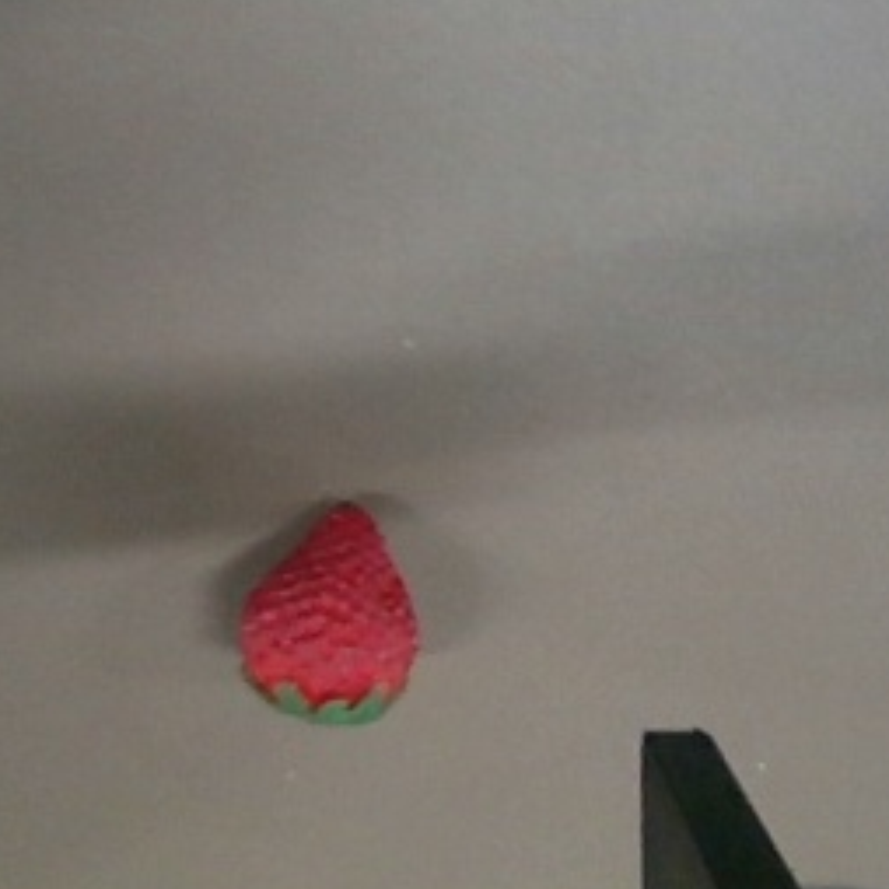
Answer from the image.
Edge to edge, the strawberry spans 3 cm.
